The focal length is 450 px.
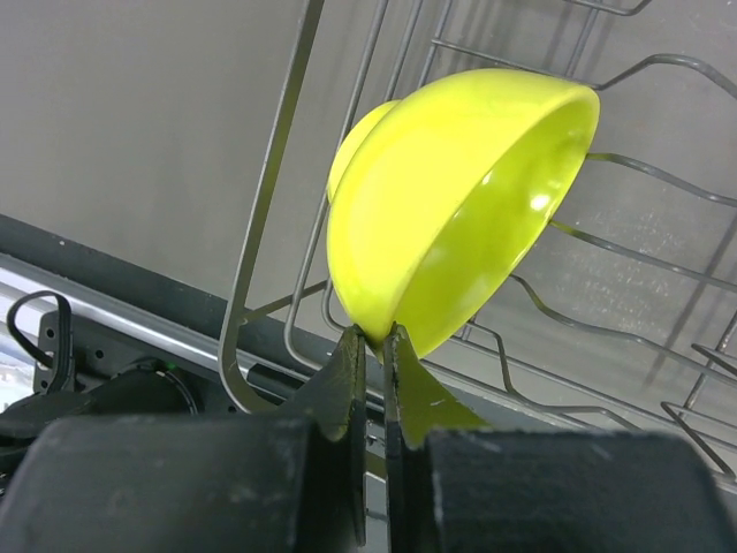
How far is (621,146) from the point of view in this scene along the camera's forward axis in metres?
0.216

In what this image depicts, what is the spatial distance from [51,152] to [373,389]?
0.991ft

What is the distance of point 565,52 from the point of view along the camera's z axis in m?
0.212

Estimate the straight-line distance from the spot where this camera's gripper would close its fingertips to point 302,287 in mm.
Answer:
123

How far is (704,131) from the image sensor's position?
8.16 inches

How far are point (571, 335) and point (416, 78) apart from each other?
15.8 centimetres

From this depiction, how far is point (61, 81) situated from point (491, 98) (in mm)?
281

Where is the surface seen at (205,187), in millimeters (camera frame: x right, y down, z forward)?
(-101, -54, 267)

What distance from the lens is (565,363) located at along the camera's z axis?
24.4 centimetres

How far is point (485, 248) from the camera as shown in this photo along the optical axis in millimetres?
191

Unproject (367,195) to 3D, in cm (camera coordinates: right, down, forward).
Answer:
(-0.2, -2.3, 12.4)

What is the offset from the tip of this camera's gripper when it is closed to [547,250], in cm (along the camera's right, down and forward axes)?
(8.9, -3.3, 8.4)

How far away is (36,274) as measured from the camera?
30.3 cm

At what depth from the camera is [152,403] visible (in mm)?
260

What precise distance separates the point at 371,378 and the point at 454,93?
8.0 cm

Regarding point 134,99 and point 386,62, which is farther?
point 134,99

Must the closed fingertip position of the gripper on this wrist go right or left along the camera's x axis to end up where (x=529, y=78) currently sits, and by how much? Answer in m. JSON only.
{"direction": "right", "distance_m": 0.042}

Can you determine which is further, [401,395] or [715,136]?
[715,136]

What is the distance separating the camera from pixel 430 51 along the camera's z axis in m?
0.224

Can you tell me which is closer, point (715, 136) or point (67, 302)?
point (715, 136)

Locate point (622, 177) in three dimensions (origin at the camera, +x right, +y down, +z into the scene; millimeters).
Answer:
(121, -49, 218)

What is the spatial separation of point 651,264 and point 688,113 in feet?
0.237

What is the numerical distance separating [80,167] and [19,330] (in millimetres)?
119

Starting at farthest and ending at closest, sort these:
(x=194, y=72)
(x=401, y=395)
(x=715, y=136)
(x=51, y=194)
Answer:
1. (x=51, y=194)
2. (x=194, y=72)
3. (x=715, y=136)
4. (x=401, y=395)

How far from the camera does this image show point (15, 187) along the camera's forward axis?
0.297 metres

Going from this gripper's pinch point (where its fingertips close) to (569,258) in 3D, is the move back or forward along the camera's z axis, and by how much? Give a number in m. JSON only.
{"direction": "forward", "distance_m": 0.083}

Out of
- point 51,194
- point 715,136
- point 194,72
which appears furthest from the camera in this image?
point 51,194
